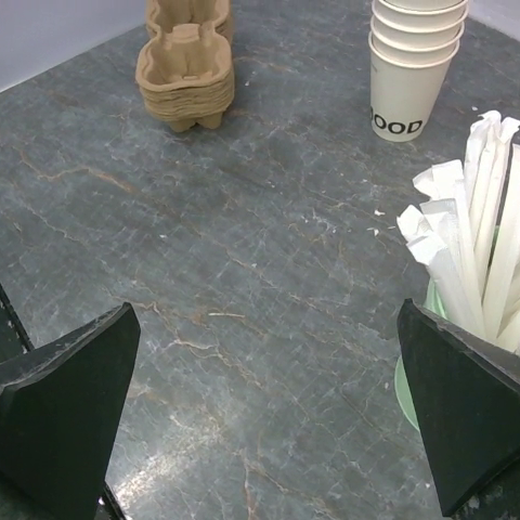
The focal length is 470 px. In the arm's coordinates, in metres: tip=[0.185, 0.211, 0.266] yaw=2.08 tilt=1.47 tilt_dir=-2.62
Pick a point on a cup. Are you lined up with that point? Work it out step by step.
Cup: at (406, 83)
Going straight down, the gripper lands at: (294, 464)
Error right in the picture ≈ 0.123 m
Error up in the picture ≈ 0.337 m
Picture right, in the arm's axes = (cos(yaw), sin(yaw)) = (cos(2.08), sin(2.08)) = (-0.487, 0.873)
Picture up, in the arm's axes = (-sin(yaw), cos(yaw)) = (-0.873, -0.487)
Move = error right * picture right + error up * picture up = 0.123 * (-0.487, 0.873) + 0.337 * (-0.873, -0.487) = (-0.354, -0.057) m
New position = tip + move = (0.185, 0.211) + (-0.354, -0.057) = (-0.169, 0.154) m
Distance to move = sqrt((-0.354)^2 + (-0.057)^2) = 0.359 m
Lined up (within 0.02 m)? 0.359 >= 0.02, so no
